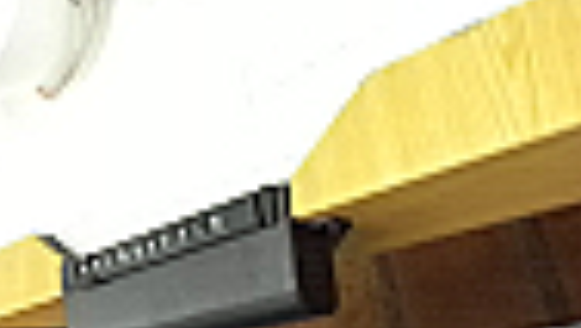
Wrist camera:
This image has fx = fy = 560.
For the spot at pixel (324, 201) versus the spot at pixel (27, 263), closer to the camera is the spot at pixel (324, 201).
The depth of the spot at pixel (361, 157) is 292 mm.
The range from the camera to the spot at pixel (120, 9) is 518 mm.
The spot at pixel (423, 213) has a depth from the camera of 318 mm.
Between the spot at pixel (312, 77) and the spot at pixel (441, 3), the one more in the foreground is the spot at pixel (441, 3).
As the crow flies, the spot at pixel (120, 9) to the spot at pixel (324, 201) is 315 mm.
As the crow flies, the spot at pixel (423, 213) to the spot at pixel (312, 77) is 105 mm.
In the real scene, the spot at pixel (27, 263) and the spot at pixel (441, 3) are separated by 393 mm, point to point.
